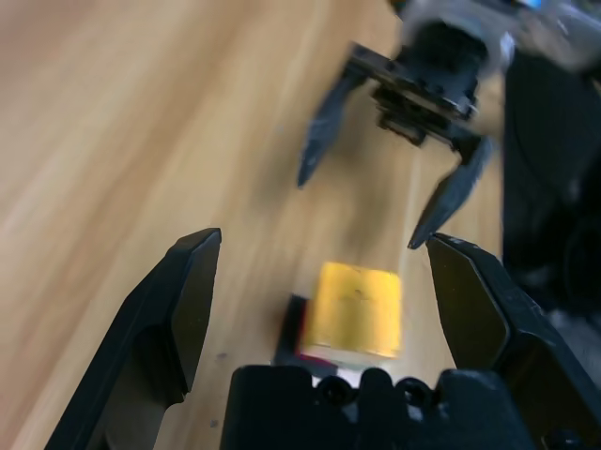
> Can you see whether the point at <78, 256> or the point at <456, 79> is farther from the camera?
Of the point at <78, 256> and the point at <456, 79>, the one farther from the camera is the point at <78, 256>.
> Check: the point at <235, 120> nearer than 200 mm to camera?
No
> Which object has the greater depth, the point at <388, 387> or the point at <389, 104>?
Of the point at <388, 387> and the point at <389, 104>, the more remote from the camera is the point at <389, 104>.
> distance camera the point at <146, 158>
The point at <146, 158> lies at roughly 310 mm from the camera.
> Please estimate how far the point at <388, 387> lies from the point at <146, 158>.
distance from the point at <388, 387> to the point at <146, 158> is roughly 298 mm
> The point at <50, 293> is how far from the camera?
Seen from the camera, the point at <50, 293> lies at a depth of 254 mm.
